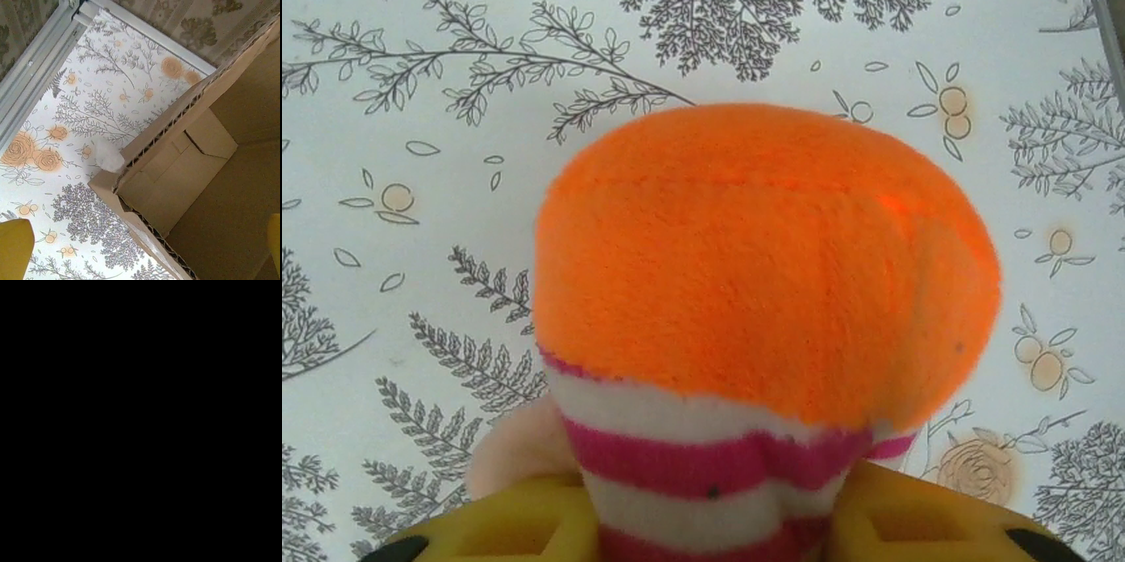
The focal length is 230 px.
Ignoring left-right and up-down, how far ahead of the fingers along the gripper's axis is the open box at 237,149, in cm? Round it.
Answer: about 27 cm
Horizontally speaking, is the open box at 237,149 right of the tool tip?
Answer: yes
